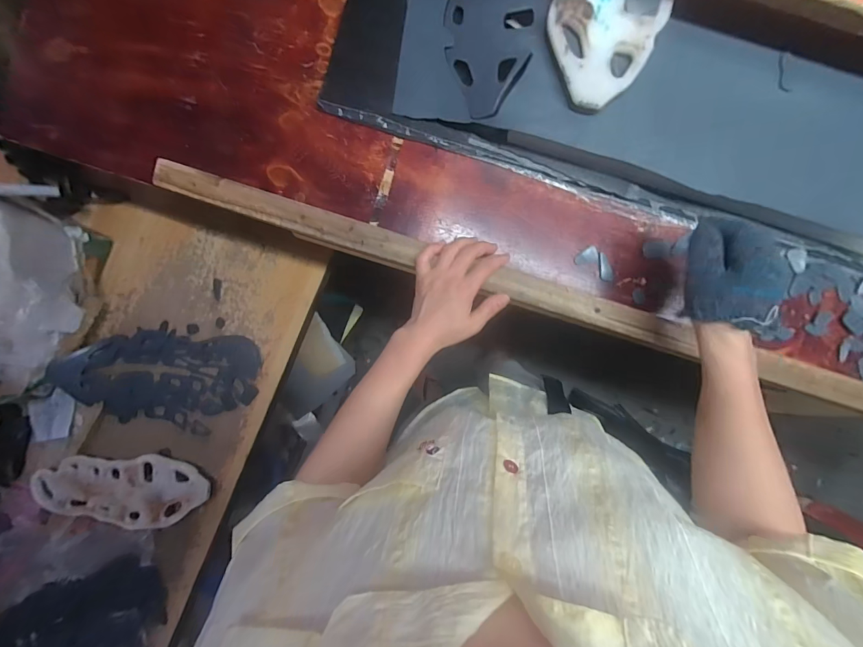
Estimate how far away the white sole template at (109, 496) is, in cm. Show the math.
Edge pixels: (30, 491), (211, 491)
Real size ≈ 29.4 cm
Size in pixels = 211 - 30 = 181 px
Focal length ≈ 380 px
Depth = focal length × real size / size in pixels = 380 × 29.4 / 181 = 61.7 cm
